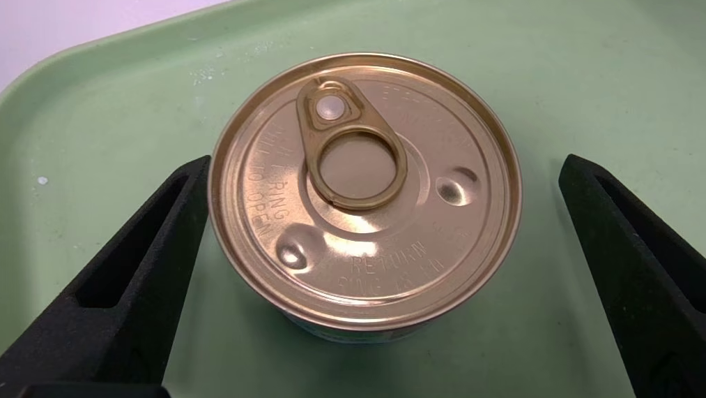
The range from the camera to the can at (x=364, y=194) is 9.8 cm.
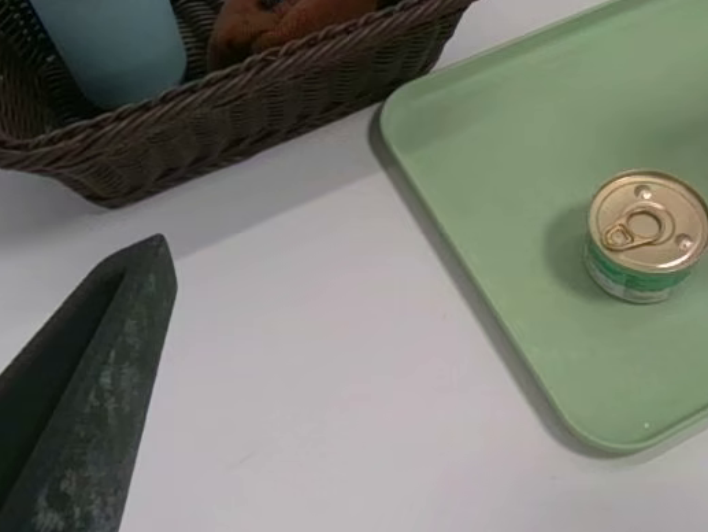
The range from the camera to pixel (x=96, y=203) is 53.0 cm.
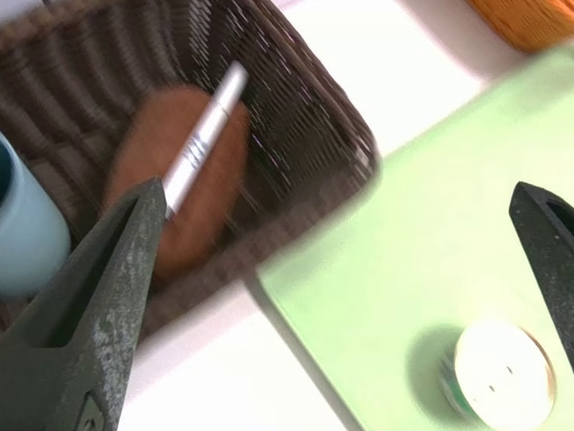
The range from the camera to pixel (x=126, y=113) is 37.4 cm.
